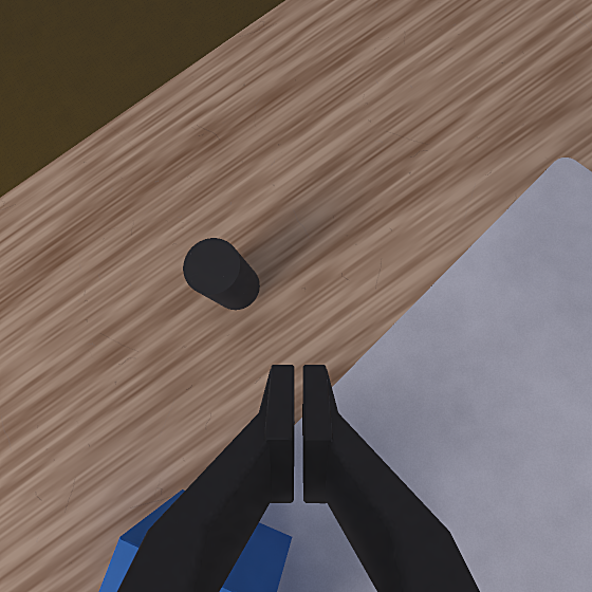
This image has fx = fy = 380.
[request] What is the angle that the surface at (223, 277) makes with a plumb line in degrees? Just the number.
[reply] 90
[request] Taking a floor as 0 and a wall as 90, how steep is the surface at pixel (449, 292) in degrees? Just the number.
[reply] 0
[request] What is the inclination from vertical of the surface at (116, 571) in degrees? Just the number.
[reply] 90
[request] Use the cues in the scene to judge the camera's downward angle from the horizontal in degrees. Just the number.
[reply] 77
